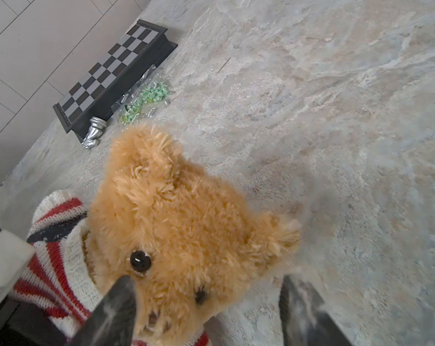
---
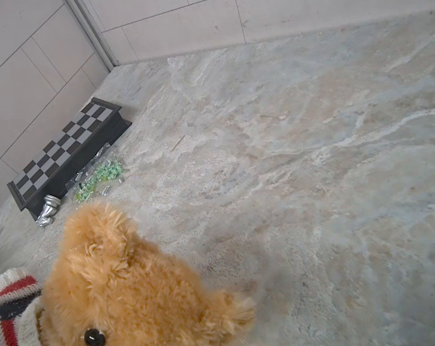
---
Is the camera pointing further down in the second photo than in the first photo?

no

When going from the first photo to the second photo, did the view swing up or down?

up

